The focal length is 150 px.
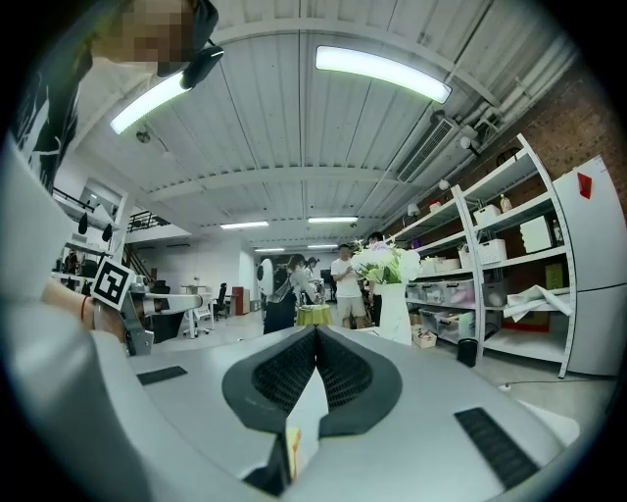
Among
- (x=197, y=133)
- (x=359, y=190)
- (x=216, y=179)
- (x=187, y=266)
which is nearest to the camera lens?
(x=197, y=133)

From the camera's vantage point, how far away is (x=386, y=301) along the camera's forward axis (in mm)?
371

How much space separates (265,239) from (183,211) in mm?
3139

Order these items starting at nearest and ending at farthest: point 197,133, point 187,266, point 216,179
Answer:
point 197,133
point 216,179
point 187,266

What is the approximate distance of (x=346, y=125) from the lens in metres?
1.59

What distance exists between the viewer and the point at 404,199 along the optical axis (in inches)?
131.32

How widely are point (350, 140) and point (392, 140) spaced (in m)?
0.65

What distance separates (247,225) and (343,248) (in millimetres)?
2450

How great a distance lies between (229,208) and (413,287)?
443.7 centimetres

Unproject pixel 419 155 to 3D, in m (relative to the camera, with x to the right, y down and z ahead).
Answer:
(1.569, -1.466, 1.726)

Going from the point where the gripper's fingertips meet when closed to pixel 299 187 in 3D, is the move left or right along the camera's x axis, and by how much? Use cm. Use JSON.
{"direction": "left", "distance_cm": 33.8}

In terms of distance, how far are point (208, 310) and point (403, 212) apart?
5.43m

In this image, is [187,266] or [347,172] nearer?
[347,172]

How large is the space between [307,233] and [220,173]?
12.405 ft

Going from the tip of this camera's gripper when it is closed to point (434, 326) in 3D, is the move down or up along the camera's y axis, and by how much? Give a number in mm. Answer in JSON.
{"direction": "down", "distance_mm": 1015}

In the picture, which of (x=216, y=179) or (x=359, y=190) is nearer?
(x=216, y=179)

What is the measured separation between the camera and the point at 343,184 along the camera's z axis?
9.432ft

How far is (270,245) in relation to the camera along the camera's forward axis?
582.4cm

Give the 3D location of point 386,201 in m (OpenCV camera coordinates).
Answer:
(1.816, -1.311, 3.489)

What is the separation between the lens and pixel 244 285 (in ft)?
17.90

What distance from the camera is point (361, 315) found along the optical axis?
2.23 m

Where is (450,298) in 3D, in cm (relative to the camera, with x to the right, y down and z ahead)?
(172.8, 59.4, 147.2)

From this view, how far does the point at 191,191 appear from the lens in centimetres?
222.7

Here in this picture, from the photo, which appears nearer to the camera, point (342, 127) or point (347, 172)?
point (342, 127)

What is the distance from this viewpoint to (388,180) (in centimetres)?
244.5

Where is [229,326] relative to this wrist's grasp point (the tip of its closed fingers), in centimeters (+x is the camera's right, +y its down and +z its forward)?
(-225.2, 190.4, 322.1)

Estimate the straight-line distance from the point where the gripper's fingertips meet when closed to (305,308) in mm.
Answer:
2284
